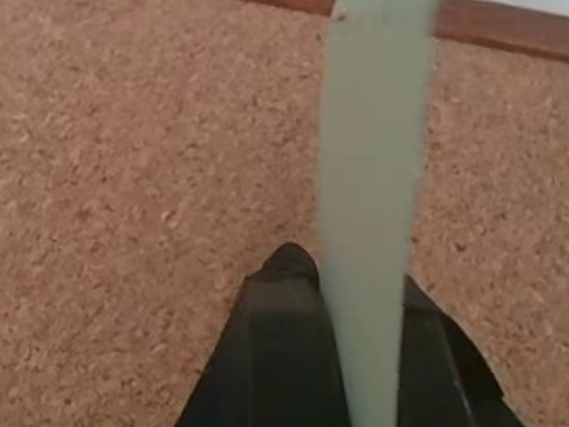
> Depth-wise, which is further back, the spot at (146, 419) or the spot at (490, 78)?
the spot at (490, 78)
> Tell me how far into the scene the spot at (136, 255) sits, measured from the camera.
145 millimeters
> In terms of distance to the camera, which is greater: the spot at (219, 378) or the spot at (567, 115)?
the spot at (567, 115)
